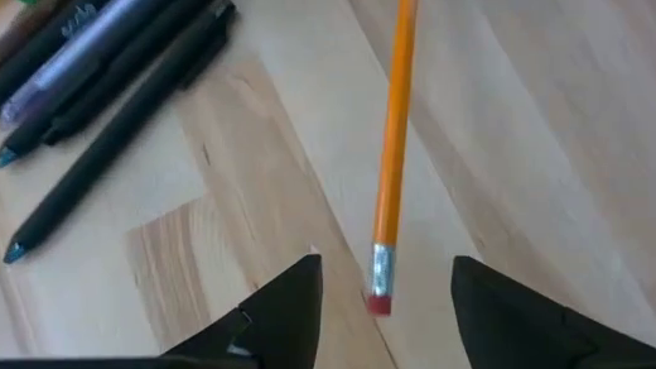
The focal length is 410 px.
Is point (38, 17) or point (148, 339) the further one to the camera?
point (38, 17)

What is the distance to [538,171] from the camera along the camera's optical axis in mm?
155

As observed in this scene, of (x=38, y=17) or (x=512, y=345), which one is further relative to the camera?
(x=38, y=17)

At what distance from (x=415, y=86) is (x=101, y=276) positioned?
153 mm

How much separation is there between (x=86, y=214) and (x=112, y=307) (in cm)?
4.2

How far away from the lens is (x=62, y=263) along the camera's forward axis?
0.585 ft

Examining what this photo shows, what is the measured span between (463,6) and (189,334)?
0.575 ft

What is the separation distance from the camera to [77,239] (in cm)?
17.9

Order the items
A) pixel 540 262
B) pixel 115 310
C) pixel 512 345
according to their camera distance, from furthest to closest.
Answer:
pixel 115 310 → pixel 540 262 → pixel 512 345

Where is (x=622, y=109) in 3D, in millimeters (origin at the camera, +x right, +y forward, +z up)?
(115, 154, 29)

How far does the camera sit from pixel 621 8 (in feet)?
0.526

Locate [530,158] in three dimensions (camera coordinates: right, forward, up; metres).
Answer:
(0.079, 0.156, 0.010)

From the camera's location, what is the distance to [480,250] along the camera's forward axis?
0.153m

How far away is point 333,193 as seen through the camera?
16.5 centimetres

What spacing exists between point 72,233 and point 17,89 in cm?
7.3

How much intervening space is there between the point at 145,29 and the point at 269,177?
0.281 feet

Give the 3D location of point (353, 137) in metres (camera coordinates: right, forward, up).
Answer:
(0.011, 0.168, 0.019)

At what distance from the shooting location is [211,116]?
17.9 cm

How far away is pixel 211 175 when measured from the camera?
6.88 inches

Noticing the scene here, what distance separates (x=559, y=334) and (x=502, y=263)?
3.73 inches

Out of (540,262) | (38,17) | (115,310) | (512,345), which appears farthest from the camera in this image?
(38,17)

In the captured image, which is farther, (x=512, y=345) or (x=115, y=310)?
(x=115, y=310)

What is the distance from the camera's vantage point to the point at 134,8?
0.186 m
